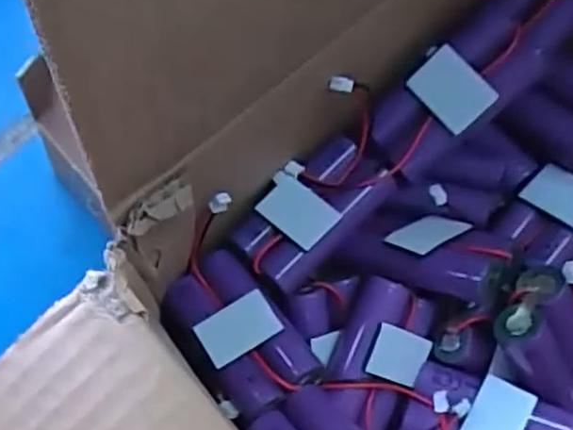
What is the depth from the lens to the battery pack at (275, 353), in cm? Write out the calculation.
Opposite edges: (185, 273), (284, 398)
Physical size across the view ≈ 6.3 cm
Size in pixels = √((284 - 185)² + (398 - 273)²) = 159 px
Focal length ≈ 680 px
Depth = focal length × physical size / size in pixels = 680 × 6.3 / 159 = 26.9 cm
